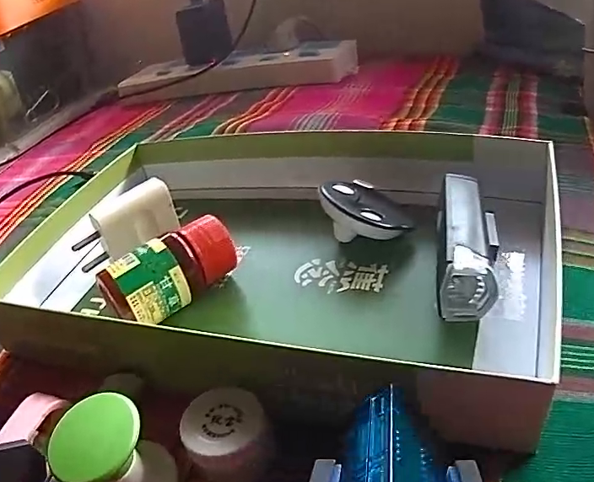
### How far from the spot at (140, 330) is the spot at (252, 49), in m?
Just about 0.438m.

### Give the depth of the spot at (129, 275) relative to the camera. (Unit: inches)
It's 7.9in away.

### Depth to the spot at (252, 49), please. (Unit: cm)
That's 53.5cm.

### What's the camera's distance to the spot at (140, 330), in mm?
Somewhere near 166mm.

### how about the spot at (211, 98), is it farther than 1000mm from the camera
No

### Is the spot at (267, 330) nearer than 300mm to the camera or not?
Yes

